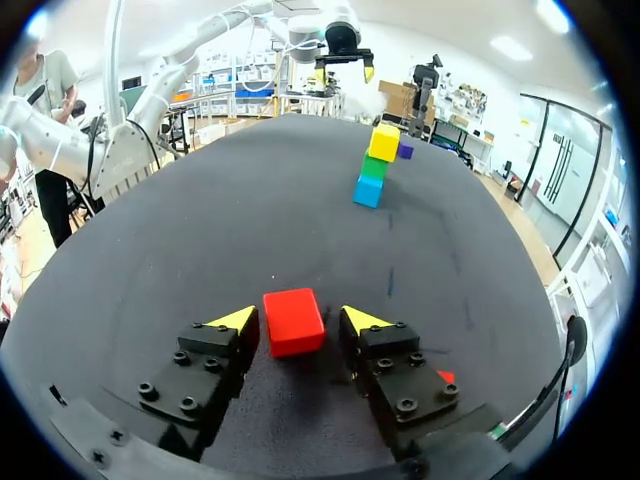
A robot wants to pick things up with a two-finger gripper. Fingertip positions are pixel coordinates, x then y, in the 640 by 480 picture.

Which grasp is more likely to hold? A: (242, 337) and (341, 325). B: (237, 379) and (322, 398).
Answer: A

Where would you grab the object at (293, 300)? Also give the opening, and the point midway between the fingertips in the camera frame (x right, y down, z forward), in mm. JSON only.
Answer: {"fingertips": [[251, 334], [333, 325]], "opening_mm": 52, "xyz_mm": [-8, 61, 121]}

